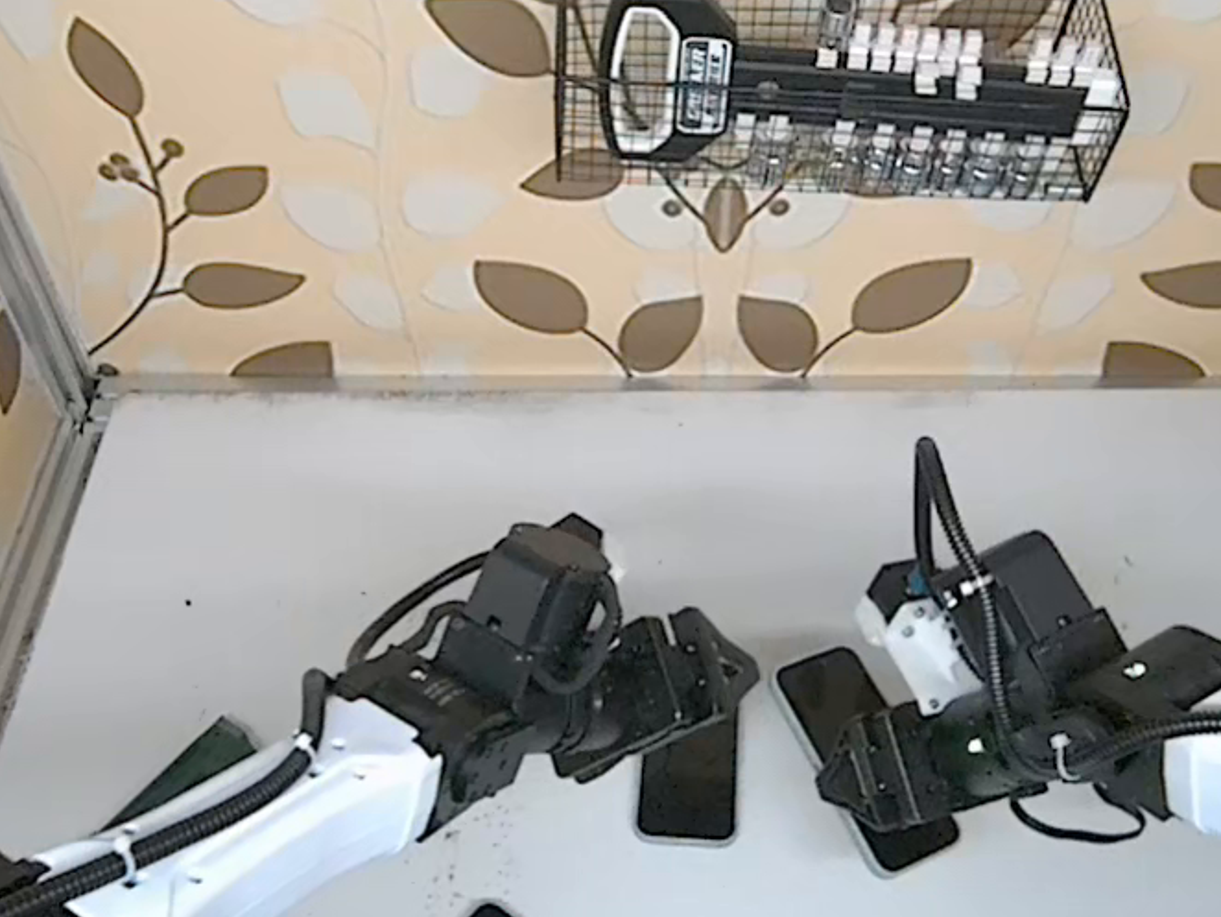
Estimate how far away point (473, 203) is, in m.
1.11
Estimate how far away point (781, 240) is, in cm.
114.4
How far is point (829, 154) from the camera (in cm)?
88.4
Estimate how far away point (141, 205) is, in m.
1.12
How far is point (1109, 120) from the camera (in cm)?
84.6
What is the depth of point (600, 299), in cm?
118.9
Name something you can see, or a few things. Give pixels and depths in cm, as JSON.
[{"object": "black socket holder tool", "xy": [884, 107], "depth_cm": 84.6}]
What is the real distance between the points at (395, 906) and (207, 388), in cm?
55.3
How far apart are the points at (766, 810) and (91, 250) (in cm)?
73.5
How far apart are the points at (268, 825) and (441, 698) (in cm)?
12.5
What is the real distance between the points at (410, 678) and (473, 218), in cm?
58.2
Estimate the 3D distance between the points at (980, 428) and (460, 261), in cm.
48.1
